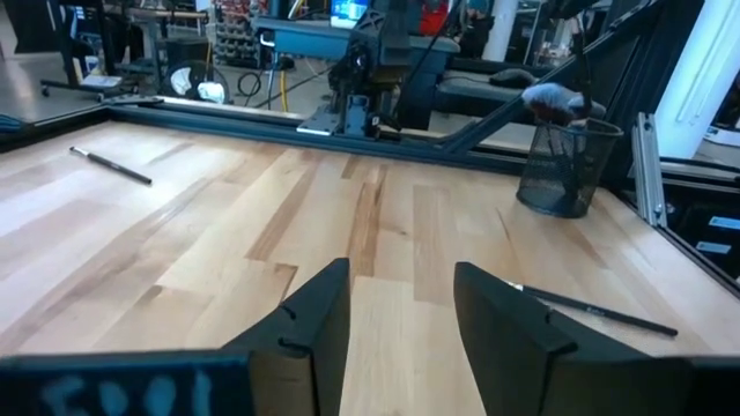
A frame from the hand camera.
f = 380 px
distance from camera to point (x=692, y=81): 313 cm
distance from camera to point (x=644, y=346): 25 cm
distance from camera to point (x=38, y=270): 25 cm
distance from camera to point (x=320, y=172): 46 cm
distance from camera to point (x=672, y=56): 44 cm
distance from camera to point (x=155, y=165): 42 cm
